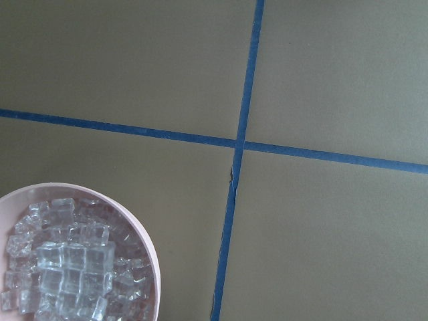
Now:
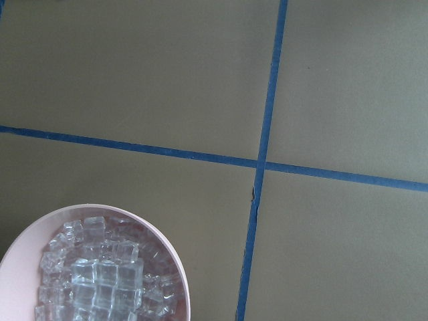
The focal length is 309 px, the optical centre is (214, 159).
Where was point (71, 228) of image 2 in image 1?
[38, 210]
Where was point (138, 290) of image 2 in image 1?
[108, 274]
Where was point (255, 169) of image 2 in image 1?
[233, 149]
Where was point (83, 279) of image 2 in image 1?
[50, 263]
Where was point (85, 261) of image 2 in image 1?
[53, 244]
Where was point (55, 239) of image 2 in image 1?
[21, 222]
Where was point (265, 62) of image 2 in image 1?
[245, 37]
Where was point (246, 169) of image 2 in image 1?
[224, 149]
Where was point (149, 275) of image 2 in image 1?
[121, 258]
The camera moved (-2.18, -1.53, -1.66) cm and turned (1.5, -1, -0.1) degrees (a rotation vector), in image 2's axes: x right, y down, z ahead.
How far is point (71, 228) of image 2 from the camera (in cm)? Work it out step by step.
Same point in image 1: (38, 210)
Lens distortion: small
Corrected for the turn = (38, 210) rotated by (-1.5, 1, 0.1) degrees = (44, 218)
Shift in x = 44 − 71 = -27 px
Pixels from centre = 44 − 214 = -170 px
Depth = (focal length × move right − pixels from centre × move ahead) ÷ shift = (309 × (-2.18) − (-170) × (-1.66)) ÷ (-27) = (-673.62 − 282.2) ÷ (-27) = -955.82 ÷ (-27) = 35.4 cm
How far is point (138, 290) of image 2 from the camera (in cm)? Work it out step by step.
Same point in image 1: (108, 274)
Lens distortion: small
Corrected for the turn = (108, 274) rotated by (-1.5, 1, 0.1) degrees = (113, 282)
Shift in x = 113 − 138 = -25 px
Pixels from centre = 113 − 214 = -101 px
Depth = (focal length × move right − pixels from centre × move ahead) ÷ shift = (309 × (-2.18) − (-101) × (-1.66)) ÷ (-25) = (-673.62 − 167.66) ÷ (-25) = -841.28 ÷ (-25) = 33.7 cm
